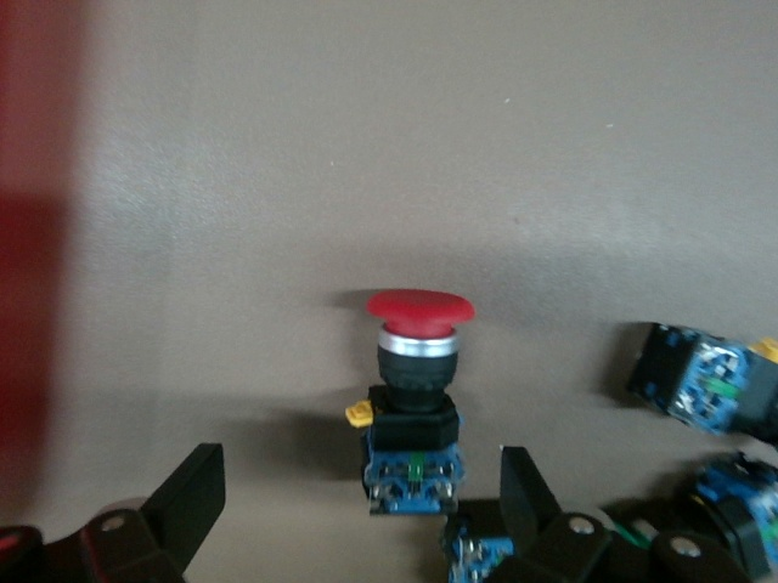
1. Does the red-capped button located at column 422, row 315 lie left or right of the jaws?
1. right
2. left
1
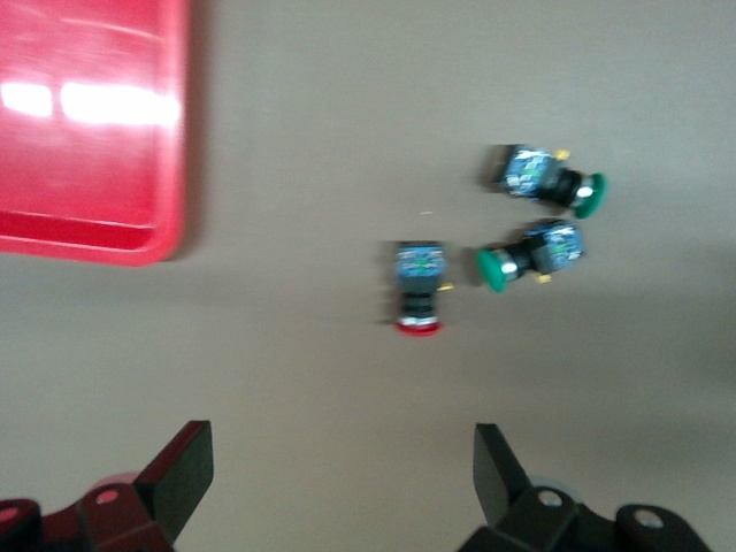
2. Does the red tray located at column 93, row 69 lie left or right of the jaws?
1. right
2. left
2
